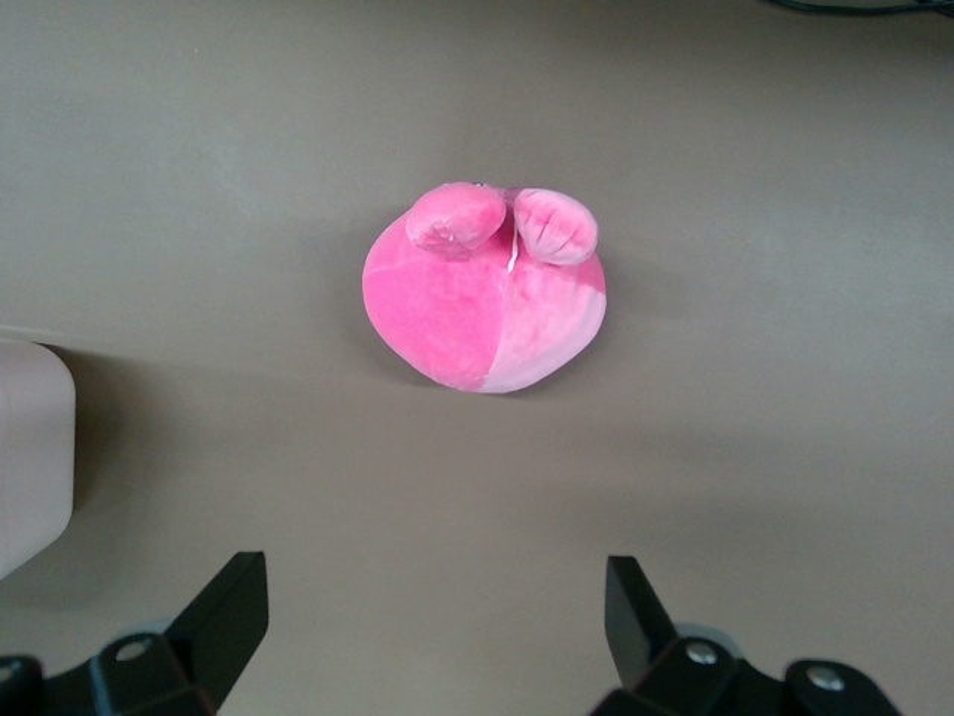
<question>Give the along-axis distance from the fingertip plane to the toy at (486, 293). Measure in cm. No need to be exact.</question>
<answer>22 cm.</answer>
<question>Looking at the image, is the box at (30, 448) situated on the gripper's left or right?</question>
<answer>Left.</answer>
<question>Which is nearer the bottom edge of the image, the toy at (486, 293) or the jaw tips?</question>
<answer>The jaw tips.</answer>
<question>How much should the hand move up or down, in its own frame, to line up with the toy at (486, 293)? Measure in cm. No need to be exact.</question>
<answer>Up: 8 cm.</answer>
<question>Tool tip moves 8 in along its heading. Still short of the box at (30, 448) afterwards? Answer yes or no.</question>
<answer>Yes.</answer>
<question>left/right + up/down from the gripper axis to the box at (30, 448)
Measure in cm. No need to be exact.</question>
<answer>Left: 34 cm / down: 4 cm.</answer>
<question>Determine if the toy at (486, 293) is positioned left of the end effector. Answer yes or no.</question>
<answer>No.</answer>
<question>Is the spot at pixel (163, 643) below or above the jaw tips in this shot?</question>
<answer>Below.</answer>
